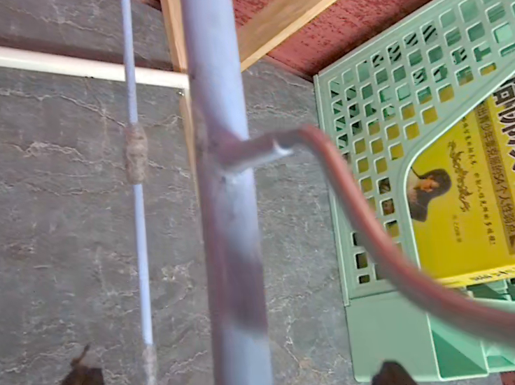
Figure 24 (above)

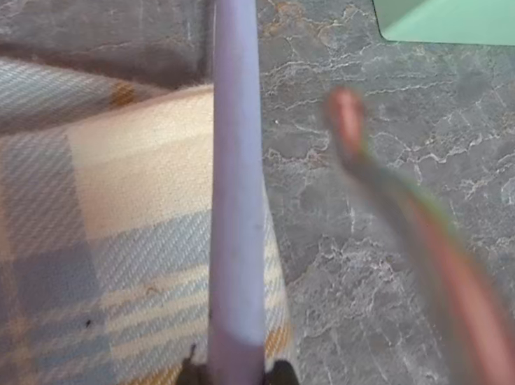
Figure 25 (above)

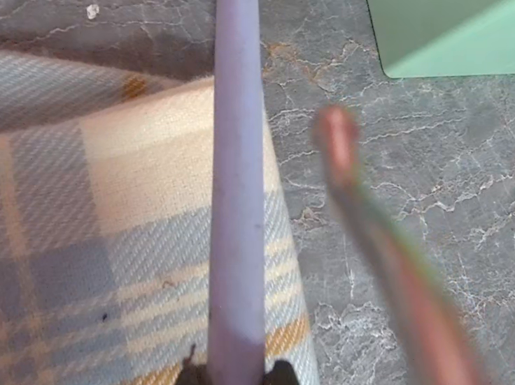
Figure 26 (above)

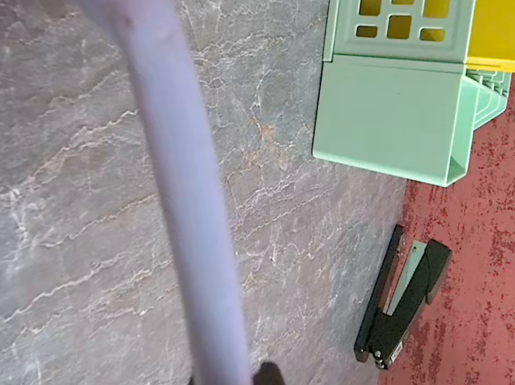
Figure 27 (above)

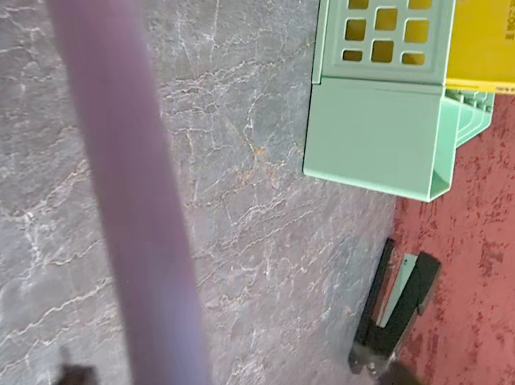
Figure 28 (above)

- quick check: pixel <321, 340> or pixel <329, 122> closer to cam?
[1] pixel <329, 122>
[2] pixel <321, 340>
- 1
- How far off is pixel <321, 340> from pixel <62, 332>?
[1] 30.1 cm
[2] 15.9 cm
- 1
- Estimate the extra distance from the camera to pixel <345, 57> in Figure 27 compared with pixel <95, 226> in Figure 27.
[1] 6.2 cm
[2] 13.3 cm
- 2
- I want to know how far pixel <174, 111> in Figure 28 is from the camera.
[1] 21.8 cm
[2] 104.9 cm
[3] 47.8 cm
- 1
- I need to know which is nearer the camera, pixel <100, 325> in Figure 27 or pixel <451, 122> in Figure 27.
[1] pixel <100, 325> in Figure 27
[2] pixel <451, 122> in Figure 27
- 1
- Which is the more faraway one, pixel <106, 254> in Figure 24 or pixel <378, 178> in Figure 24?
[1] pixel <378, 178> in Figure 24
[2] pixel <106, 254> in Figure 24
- 1
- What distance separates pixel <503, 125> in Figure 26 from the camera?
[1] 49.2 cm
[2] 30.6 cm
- 2
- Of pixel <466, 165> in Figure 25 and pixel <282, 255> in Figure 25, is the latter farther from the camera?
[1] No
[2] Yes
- 1
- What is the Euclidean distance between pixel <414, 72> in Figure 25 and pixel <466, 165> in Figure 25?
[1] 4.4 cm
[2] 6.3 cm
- 2
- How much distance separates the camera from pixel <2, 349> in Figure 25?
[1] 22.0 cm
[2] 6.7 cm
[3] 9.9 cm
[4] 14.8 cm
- 4
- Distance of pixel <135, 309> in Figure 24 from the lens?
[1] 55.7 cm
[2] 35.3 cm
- 2
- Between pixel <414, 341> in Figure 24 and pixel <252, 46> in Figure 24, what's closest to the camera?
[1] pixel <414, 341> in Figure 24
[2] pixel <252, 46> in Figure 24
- 2
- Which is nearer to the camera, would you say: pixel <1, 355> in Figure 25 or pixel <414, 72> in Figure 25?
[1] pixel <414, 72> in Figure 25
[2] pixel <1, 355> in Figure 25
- 2
